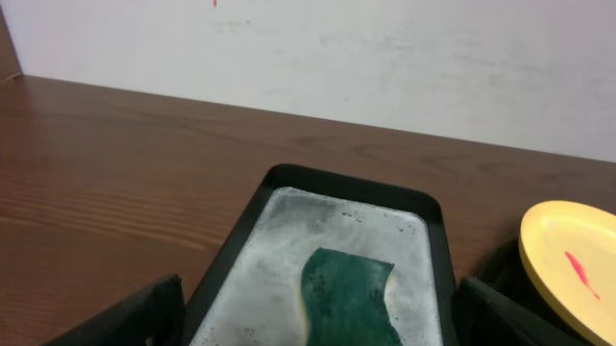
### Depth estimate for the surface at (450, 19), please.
487mm

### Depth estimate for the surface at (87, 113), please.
506mm

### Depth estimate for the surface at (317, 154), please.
483mm

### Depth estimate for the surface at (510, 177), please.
499mm

